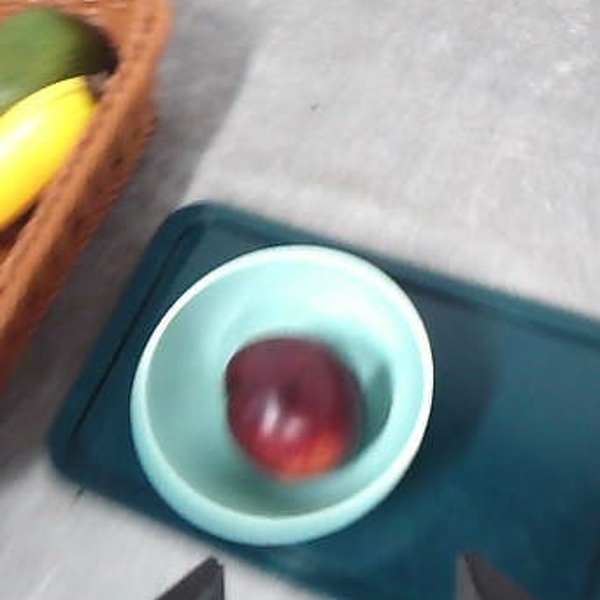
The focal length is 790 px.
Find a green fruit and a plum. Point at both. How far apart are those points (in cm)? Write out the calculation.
Green fruit: pixel (27, 58), depth ~ 37.7 cm
Plum: pixel (292, 407), depth ~ 30.8 cm
Difference in the image plane ~ 20.9 cm
Depth difference = 37.7 - 30.8 = 6.9 cm
Straight-line distance = sqrt(difference in the image plane**2 + depth difference**2) = sqrt(20.9**2 + 6.9**2) = 22.0 cm
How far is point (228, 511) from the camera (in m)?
0.308
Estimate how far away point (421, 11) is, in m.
0.432
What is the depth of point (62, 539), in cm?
37.0
